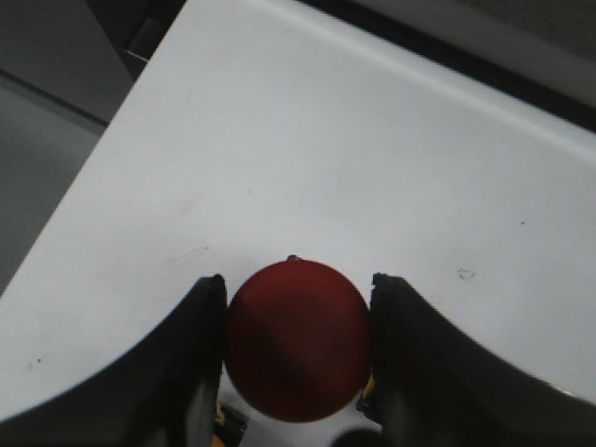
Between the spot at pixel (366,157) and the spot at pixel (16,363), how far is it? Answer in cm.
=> 22.5 cm
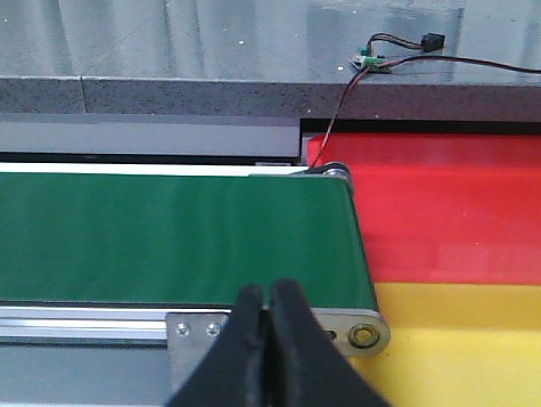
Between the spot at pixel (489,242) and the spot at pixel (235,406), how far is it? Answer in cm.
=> 44.0 cm
